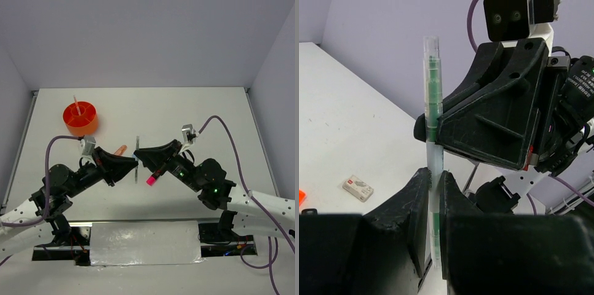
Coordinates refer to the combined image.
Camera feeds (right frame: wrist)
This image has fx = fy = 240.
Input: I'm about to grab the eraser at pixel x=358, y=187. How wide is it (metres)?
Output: 0.032 m
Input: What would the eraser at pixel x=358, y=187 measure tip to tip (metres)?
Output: 0.056 m
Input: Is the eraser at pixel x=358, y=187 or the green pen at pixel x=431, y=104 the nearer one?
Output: The green pen
